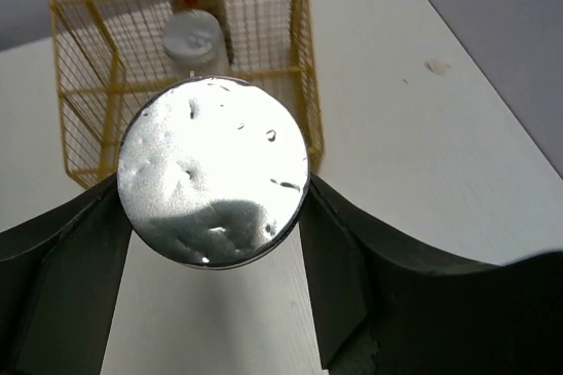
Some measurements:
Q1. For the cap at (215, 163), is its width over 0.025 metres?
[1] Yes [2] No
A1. 1

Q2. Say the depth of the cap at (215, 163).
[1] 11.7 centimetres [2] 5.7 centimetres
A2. 1

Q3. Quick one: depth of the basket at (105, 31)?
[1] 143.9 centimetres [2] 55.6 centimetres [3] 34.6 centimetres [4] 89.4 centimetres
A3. 2

